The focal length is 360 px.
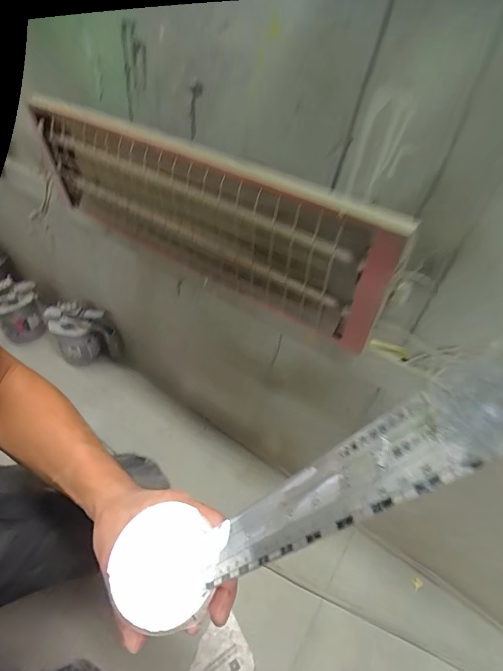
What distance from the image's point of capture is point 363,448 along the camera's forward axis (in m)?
0.147

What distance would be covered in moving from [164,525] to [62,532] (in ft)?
0.991

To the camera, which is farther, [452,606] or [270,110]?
[452,606]

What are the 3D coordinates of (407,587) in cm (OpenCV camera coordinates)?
(31.2, 50.6, 72.6)

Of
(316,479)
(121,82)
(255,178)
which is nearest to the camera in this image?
(316,479)

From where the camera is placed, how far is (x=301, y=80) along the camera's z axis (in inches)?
15.38

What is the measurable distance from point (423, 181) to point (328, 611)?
2.457 feet

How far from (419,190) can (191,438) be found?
2.489ft

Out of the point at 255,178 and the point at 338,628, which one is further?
the point at 338,628

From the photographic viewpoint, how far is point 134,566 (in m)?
0.227

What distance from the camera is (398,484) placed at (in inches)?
4.99

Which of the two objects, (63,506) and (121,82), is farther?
(121,82)

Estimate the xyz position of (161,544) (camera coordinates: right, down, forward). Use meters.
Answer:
(-0.058, 0.136, 0.235)

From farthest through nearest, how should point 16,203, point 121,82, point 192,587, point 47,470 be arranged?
point 16,203, point 121,82, point 47,470, point 192,587

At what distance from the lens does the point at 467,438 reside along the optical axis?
0.363 feet

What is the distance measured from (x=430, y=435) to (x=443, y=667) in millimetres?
802

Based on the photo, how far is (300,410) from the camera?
27.19 inches

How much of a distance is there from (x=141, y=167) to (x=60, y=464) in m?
0.377

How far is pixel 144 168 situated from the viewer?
0.481m

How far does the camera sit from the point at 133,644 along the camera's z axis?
229mm

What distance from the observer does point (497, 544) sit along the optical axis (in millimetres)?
601

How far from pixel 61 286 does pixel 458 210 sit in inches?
39.79

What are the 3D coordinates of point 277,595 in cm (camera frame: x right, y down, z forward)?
(5.0, 49.9, 69.5)
